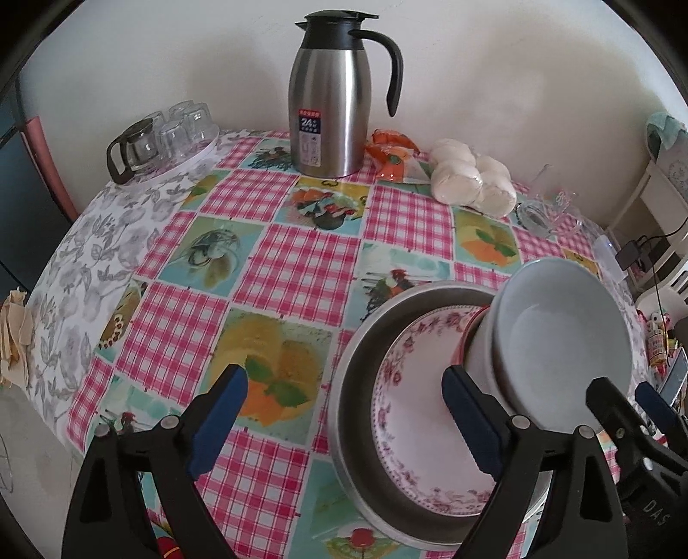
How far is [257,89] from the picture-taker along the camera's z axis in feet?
1.41

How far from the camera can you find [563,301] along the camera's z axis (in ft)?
0.44

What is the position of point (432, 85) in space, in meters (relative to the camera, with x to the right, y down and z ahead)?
(0.178, -0.415, 0.378)

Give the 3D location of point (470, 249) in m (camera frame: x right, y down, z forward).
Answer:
(0.177, -0.064, 0.333)

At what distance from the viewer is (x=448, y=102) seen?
1.312ft

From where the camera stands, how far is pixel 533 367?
12.1 centimetres

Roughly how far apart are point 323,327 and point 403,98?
1.582 ft

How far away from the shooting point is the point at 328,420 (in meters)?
0.16

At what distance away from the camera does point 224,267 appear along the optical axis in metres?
0.29

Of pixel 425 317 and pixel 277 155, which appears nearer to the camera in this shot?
pixel 425 317

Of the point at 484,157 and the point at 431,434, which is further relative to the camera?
the point at 484,157

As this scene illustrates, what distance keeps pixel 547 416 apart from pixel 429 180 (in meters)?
0.38

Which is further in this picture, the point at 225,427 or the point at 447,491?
the point at 447,491

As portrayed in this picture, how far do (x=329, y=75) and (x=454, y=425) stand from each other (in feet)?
1.38

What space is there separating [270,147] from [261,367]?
0.42 m

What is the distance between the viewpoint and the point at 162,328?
24.8 cm

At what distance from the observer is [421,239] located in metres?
0.34

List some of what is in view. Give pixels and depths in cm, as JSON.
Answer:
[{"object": "floral plate", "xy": [413, 413], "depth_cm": 19.0}, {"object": "steel thermos", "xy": [329, 107], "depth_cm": 29.7}, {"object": "metal basin", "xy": [358, 430], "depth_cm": 16.2}, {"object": "table", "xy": [296, 270], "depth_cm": 30.0}]
